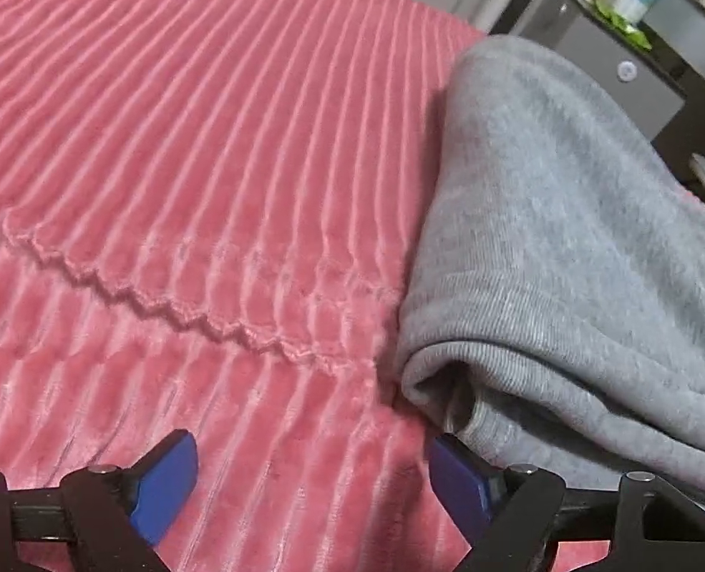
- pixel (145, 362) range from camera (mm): 161
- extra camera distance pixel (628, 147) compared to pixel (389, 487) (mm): 158
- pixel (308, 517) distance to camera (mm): 154
